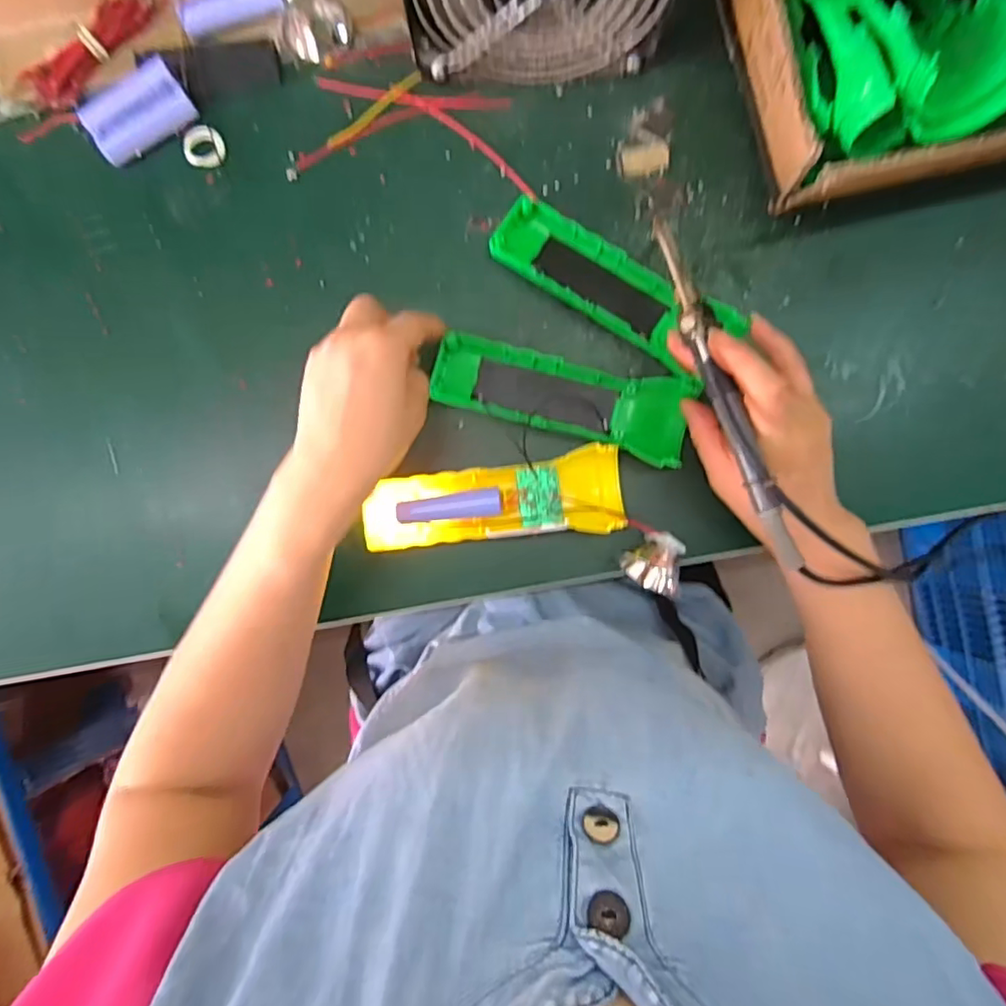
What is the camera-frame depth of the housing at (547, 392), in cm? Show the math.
Edge pixels: (431, 363), (686, 425)
Actual span across the view ≈ 16.6 cm
Apparent span = √((686 − 431)² + (425 − 363)²) = 262 px
Focal length ≈ 600 px
Depth = focal length × actual span ÷ apparent span = 600 × 16.6 ÷ 262 = 38.0 cm
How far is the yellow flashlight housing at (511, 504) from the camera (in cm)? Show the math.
Edge pixels: (361, 523), (621, 484)
Actual span across the view ≈ 16.4 cm
Apparent span = √((621 − 361)² + (523 − 484)²) = 263 px
Depth = focal length × actual span ÷ apparent span = 600 × 16.4 ÷ 263 = 37.4 cm
